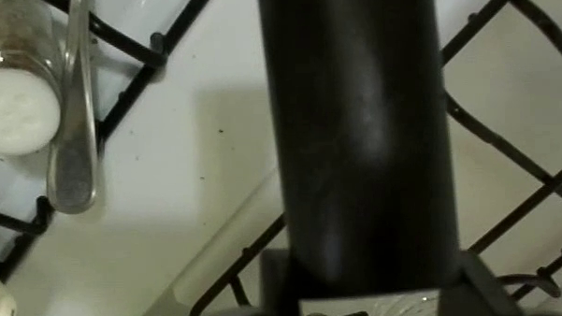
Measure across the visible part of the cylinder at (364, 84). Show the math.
Real size: about 3.7 cm
Opposite edges: (271, 95), (441, 76)
Size in pixels = sqrt((441 - 271)^2 + (95 - 76)^2) = 171 px
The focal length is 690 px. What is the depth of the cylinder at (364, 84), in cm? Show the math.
Distance from the camera = focal length * real size / size in pixels = 690 * 3.7 / 171 = 14.9 cm
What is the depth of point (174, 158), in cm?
39.5
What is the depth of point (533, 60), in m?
0.39
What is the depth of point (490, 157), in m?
0.43
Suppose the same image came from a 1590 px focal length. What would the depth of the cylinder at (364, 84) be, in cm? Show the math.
Distance from the camera = focal length * real size / size in pixels = 1590 * 3.7 / 171 = 34.4 cm
